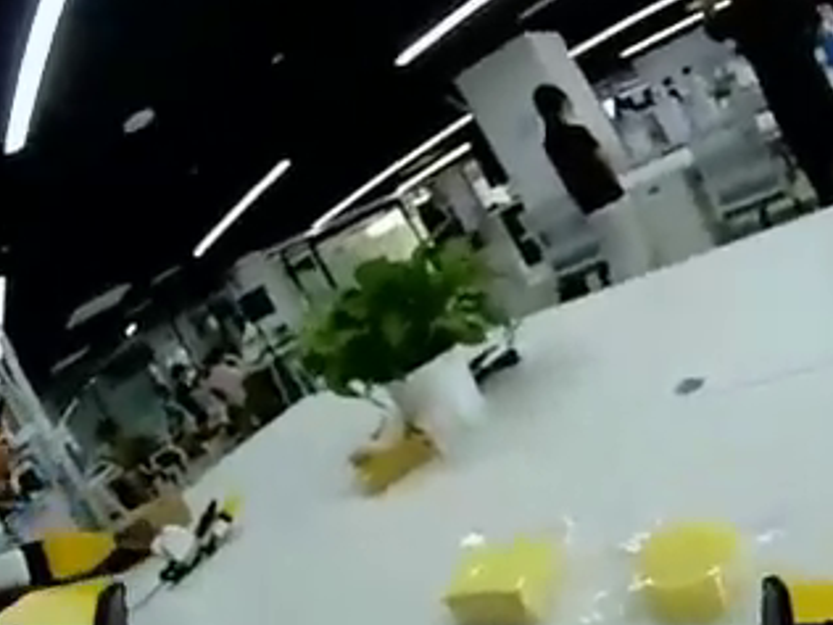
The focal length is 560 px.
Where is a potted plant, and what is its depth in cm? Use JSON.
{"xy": [396, 328], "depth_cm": 84.6}
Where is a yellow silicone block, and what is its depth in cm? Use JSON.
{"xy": [502, 592], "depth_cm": 42.5}
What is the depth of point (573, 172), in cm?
308.6
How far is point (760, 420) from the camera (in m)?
0.501
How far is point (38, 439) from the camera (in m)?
1.851
